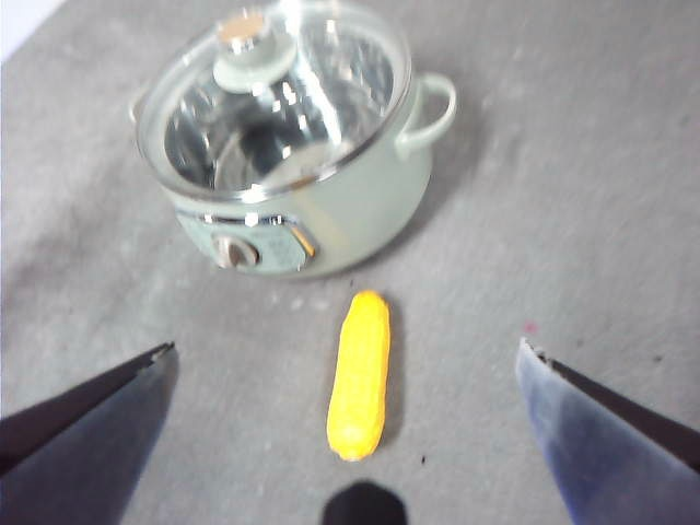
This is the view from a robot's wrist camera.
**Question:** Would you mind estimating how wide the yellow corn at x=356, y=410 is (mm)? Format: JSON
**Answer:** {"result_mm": 38}

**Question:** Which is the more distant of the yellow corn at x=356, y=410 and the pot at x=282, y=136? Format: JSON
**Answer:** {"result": "pot"}

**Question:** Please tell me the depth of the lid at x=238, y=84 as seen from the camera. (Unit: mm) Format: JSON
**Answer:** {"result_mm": 386}

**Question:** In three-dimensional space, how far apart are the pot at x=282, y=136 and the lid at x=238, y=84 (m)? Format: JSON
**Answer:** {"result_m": 0.127}

